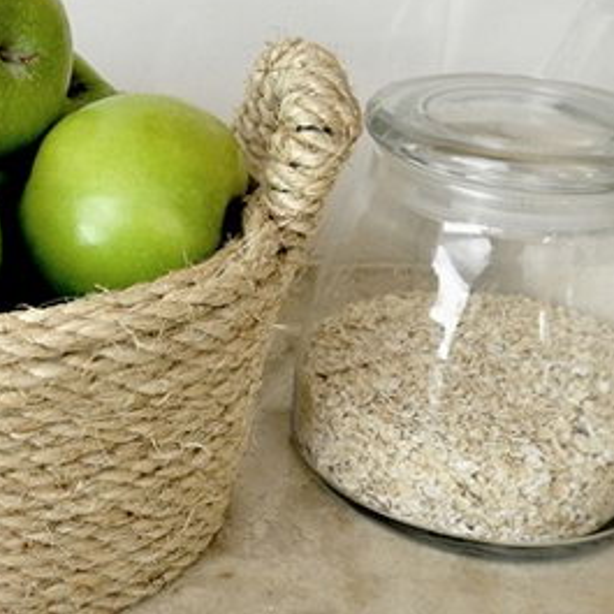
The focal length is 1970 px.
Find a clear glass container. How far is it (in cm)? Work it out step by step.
Position in the image: (496, 316)
Edge pixels: (464, 543), (529, 79)
Span in pixels = sqrt((529 - 464)**2 + (543 - 79)**2) = 469 px
Real span ~ 15.1 cm
Depth = focal length * real span / span in pixels = 1970 * 15.1 / 469 = 63.4 cm
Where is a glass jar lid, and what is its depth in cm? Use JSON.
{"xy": [524, 135], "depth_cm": 64.2}
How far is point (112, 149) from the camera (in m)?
0.59
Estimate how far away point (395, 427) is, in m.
0.63
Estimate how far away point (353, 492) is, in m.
0.64
